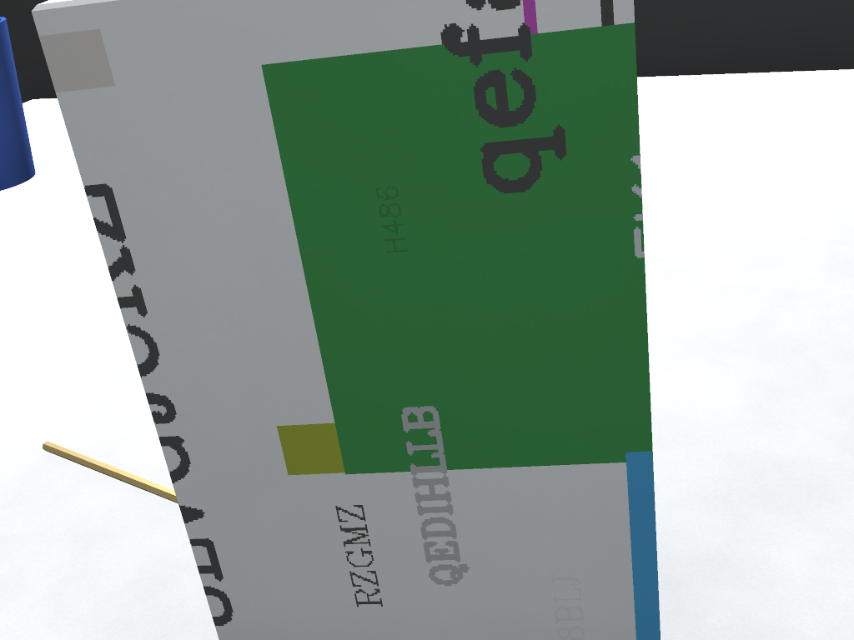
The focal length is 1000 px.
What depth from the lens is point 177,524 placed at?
0.31 meters

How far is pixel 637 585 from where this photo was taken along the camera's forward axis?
7.85 inches

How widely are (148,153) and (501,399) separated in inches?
2.97

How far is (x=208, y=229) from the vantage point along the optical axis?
0.574 ft

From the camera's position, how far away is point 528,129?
0.526 feet

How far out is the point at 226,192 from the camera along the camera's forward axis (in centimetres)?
17.1

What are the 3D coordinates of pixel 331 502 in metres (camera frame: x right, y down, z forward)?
(-0.019, 0.036, 0.199)

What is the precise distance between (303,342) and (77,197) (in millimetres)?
509

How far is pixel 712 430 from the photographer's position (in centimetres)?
31.7

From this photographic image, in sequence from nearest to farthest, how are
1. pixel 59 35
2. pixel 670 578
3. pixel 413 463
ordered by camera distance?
pixel 59 35 < pixel 413 463 < pixel 670 578

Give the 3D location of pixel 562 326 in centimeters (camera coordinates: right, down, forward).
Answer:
(2.4, 0.1, 17.5)

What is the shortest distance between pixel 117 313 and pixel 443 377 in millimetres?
317

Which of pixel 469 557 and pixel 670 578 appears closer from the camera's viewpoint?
pixel 469 557

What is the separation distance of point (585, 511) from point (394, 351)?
0.05 m

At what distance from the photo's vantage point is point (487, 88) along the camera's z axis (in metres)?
0.16

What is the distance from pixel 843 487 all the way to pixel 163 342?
197mm

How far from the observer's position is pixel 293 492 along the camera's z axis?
19.9 cm

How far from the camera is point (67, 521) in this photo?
319mm

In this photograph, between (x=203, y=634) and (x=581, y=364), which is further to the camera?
(x=203, y=634)

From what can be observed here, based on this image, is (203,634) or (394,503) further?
(203,634)

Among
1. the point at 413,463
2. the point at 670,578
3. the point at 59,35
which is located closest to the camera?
the point at 59,35

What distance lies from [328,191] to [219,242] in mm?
22

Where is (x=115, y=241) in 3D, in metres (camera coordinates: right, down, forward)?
(-0.055, -0.014, 0.178)
